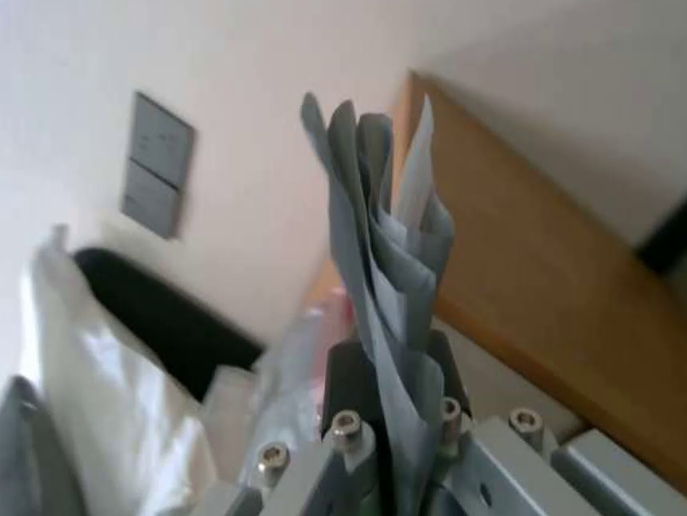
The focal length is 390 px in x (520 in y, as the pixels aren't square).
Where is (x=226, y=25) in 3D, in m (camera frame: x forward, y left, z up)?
(0.522, 0.151, 0.225)

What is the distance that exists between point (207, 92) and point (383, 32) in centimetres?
25.5

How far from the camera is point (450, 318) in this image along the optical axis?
25.0 centimetres

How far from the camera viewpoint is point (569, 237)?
435 mm

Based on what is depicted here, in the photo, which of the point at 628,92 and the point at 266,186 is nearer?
the point at 628,92

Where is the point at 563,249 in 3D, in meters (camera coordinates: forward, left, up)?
(0.403, -0.232, 0.006)

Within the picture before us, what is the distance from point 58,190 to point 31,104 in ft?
0.369

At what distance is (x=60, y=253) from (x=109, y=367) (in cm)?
16.3

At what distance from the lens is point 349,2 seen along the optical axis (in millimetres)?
481

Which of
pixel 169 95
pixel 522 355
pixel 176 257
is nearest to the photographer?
pixel 522 355

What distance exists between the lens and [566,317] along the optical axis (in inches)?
12.53

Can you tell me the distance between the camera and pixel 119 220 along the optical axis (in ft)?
2.294

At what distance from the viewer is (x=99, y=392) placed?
639mm

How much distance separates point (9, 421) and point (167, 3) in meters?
0.493

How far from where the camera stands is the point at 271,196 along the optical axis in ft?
2.047

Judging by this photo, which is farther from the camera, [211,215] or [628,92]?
[211,215]

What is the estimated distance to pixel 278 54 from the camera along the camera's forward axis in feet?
1.724

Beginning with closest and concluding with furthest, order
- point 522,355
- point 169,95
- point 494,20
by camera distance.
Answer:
point 522,355 → point 494,20 → point 169,95

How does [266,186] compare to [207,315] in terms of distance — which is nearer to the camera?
[266,186]

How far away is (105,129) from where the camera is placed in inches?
24.58

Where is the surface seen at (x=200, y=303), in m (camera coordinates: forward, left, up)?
(0.752, 0.267, -0.065)

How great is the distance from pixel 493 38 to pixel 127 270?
2.172 feet

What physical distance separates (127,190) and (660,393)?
736 mm
